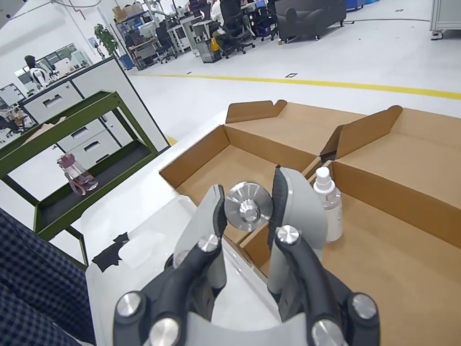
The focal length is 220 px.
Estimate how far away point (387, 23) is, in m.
2.945
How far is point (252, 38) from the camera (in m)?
4.428
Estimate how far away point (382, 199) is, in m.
0.332
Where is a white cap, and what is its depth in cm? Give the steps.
Position in the image: (323, 185)
Opposite edges: (324, 166), (324, 192)
Size in the image = 192 - 166 = 26 px
Real size ≈ 3.2 cm
Depth = focal length * real size / size in the image = 220 * 3.2 / 26 = 27.1 cm
